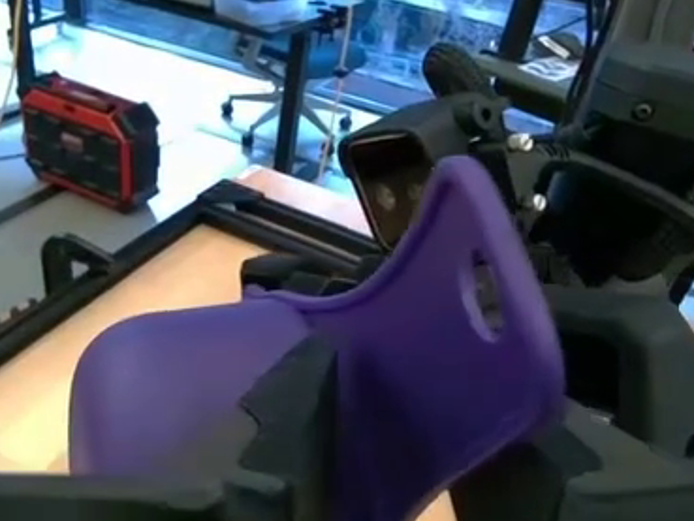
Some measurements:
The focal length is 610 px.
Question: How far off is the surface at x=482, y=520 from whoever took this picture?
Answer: About 7.9 cm

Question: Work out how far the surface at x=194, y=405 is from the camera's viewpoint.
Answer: About 10.3 cm

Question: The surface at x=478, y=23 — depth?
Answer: About 318.1 cm

